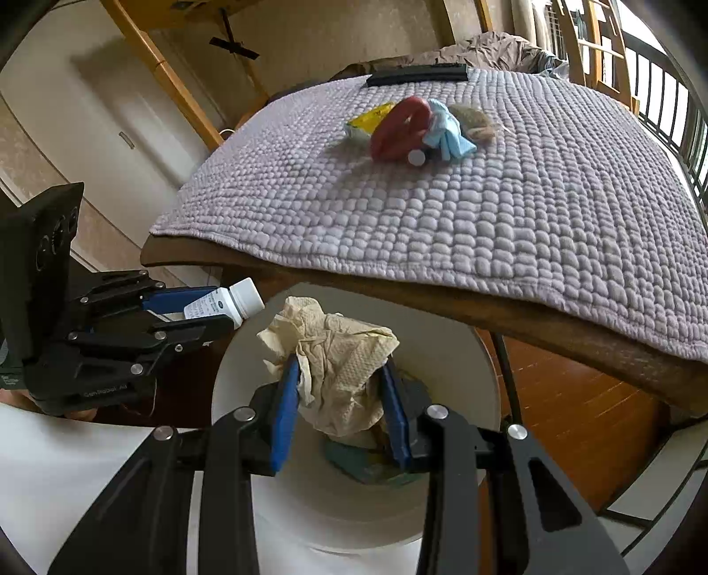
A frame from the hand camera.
estimated 3D distance, point (420, 218) to point (370, 265)	0.05 m
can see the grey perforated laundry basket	no
crumpled tan paper towel (x, y)	(336, 354)
